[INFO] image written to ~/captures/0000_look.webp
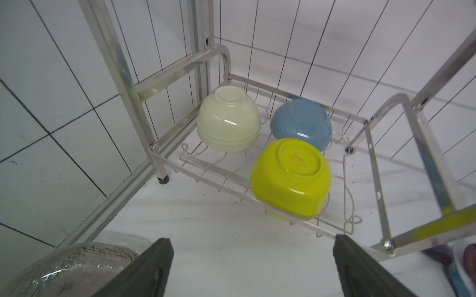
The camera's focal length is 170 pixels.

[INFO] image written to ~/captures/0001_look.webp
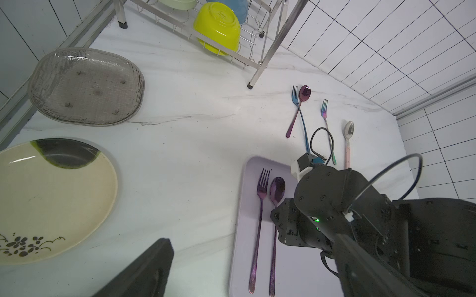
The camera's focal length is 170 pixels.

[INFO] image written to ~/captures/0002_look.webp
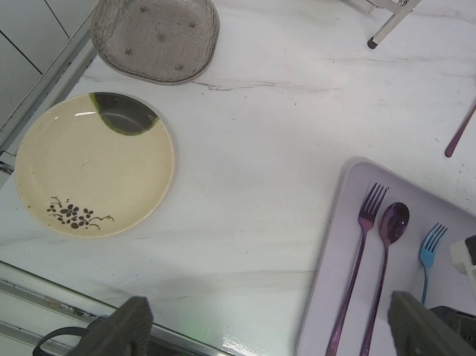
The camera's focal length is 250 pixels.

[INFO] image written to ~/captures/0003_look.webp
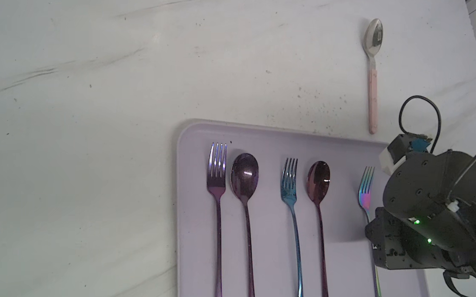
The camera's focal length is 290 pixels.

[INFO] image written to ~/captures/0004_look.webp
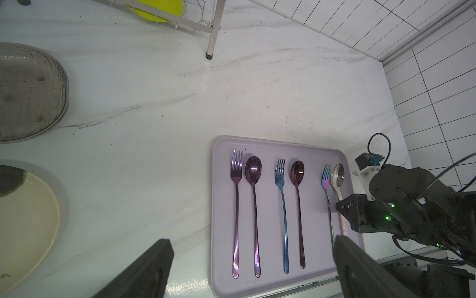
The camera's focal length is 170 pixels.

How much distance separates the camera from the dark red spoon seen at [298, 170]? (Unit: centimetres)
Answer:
Roughly 38.4 centimeters.
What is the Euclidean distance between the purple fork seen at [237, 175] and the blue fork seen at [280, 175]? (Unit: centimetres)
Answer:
Roughly 10.6 centimeters.
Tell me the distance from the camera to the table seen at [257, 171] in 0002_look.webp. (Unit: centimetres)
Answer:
Roughly 32.2 centimeters.
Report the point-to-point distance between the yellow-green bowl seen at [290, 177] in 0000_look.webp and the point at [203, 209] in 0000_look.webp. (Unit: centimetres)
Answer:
Roughly 13.8 centimeters.
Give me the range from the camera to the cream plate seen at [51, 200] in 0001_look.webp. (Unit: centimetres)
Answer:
Roughly 22.7 centimeters.
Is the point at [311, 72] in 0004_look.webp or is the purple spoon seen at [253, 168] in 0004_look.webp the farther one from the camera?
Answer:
The point at [311, 72] in 0004_look.webp.
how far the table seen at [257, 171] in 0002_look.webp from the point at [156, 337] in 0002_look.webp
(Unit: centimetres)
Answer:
Roughly 20.2 centimeters.
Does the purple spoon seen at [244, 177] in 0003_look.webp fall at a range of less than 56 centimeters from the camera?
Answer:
Yes.
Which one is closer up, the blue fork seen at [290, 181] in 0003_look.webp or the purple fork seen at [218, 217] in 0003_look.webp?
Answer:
The purple fork.
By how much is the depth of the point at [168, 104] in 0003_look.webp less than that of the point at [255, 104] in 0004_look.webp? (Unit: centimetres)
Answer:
6.1 centimeters.
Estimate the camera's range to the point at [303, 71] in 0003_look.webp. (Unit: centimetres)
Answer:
Roughly 46.7 centimeters.
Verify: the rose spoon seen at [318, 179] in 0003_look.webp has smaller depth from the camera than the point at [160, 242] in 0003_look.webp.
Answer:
No.
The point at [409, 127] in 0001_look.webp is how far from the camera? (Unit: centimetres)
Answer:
Roughly 74.9 centimeters.
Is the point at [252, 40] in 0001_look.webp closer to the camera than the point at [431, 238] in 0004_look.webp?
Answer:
No.
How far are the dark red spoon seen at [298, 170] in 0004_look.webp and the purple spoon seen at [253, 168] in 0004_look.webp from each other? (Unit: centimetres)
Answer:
Roughly 11.5 centimeters.
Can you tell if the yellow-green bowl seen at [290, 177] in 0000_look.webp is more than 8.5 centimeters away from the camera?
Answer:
Yes.
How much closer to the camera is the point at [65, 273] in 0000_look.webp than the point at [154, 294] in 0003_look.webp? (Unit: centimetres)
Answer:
10.9 centimeters.
